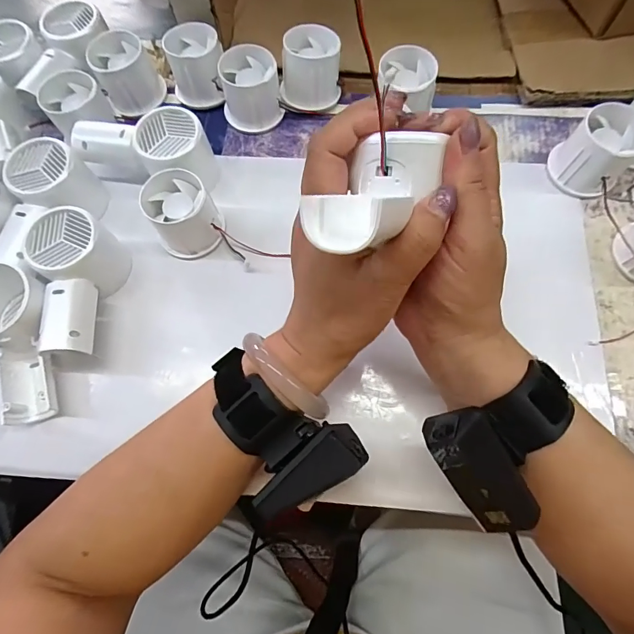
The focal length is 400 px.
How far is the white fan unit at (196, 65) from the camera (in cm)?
39.0
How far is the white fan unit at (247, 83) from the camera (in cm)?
37.5
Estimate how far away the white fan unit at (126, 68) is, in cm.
38.6
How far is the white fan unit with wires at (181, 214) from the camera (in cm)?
33.3
